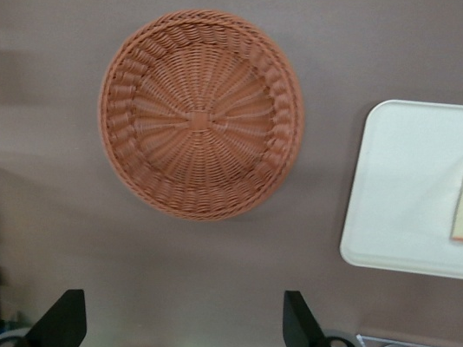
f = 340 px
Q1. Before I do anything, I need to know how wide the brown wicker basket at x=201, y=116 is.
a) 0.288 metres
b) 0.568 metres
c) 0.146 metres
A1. a)

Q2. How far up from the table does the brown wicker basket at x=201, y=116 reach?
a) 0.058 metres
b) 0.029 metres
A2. a)

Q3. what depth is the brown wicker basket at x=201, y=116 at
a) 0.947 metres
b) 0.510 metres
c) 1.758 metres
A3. b)

